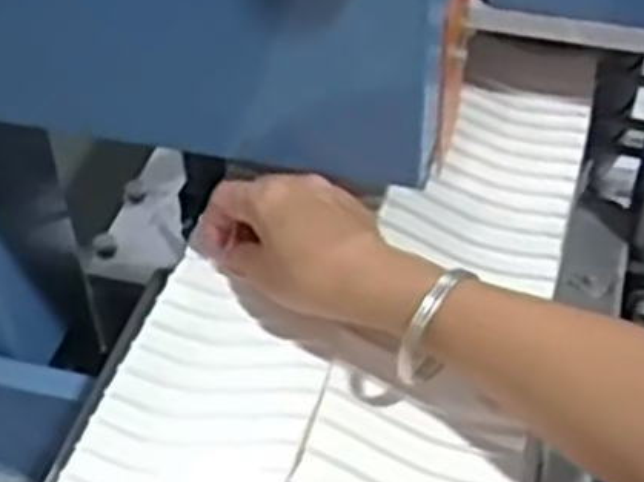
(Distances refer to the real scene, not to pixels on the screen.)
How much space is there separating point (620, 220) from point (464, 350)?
0.373 m

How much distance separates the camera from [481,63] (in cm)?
77.8

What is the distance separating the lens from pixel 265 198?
23.86 inches

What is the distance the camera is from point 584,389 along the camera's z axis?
492mm

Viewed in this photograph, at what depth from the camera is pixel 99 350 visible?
1.042 metres

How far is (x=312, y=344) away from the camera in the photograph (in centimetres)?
62.7

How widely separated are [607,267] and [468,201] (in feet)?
0.536

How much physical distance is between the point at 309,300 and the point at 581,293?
28.1 cm

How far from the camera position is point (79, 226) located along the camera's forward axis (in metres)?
1.022

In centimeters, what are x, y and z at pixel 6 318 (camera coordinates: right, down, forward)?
(-24.2, 6.1, 86.8)

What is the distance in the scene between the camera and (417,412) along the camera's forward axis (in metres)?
0.589

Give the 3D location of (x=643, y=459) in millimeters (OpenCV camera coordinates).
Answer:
(140, 95, 476)

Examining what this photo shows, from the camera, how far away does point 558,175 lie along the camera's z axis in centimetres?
71.8

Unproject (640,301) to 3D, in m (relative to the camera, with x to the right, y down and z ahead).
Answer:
(0.240, 0.046, 0.829)

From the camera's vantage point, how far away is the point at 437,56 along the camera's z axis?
646 millimetres

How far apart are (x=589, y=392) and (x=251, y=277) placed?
22.4 cm
